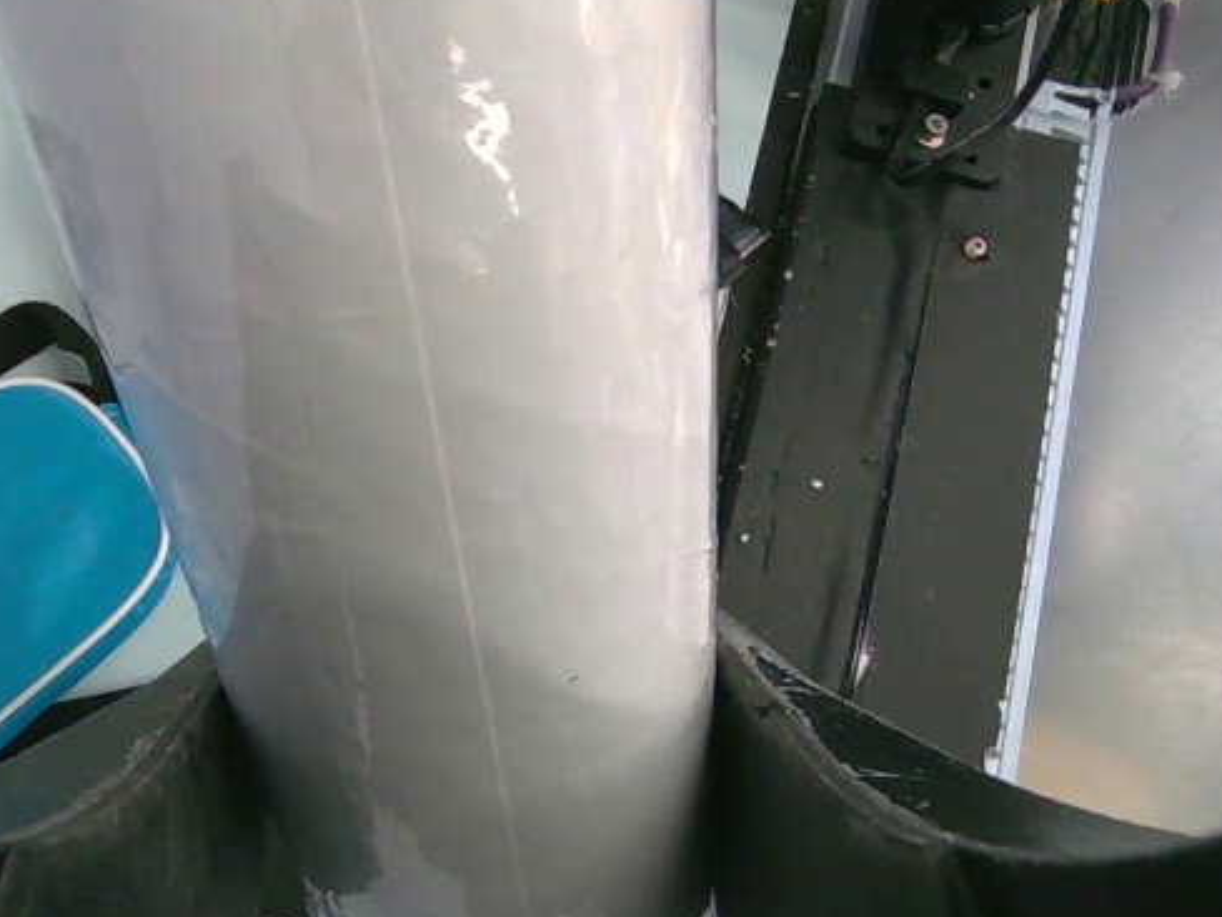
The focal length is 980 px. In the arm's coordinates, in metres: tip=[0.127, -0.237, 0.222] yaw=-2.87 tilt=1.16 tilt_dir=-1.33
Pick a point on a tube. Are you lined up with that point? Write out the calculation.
Tube: at (449, 357)
Spot straight below the gripper: (494, 629)
Error right in the image ≈ -0.008 m
Error up in the image ≈ 0.008 m
Image right, in the arm's axes = (cos(yaw), sin(yaw)) = (cos(-2.87), sin(-2.87)) = (-0.963, -0.268)
Image up, in the arm's axes = (-sin(yaw), cos(yaw)) = (0.268, -0.963)
Move = error right × image right + error up × image up = -0.008 × (-0.963, -0.268) + 0.008 × (0.268, -0.963) = (0.010, -0.006) m
New position = tip + move = (0.127, -0.237) + (0.010, -0.006) = (0.137, -0.243) m
Distance to move = √(0.010² + (-0.006)²) = 0.012 m
Lined up (within 0.02 m)? 0.012 < 0.02, so yes
